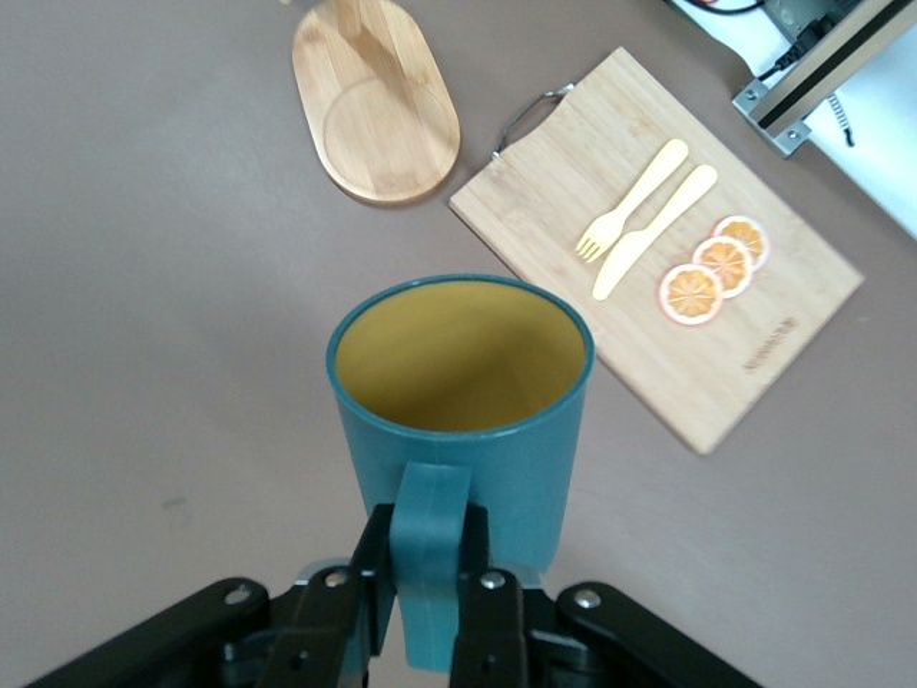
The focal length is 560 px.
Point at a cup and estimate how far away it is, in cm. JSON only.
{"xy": [460, 371], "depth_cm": 22.2}
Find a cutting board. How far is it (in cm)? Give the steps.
Position in the image: (530, 204)
Edges: (539, 125), (783, 369)
Apparent size = √((783 - 539)² + (369 - 125)²) = 345 px
Physical size ≈ 32.5 cm
Distance from the camera = focal length × physical size / apparent size = 560 × 32.5 / 345 = 52.8 cm
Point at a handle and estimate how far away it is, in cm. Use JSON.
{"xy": [674, 154], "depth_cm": 52.7}
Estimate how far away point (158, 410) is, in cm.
48.3
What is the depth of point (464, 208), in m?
0.512
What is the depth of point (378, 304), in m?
0.195
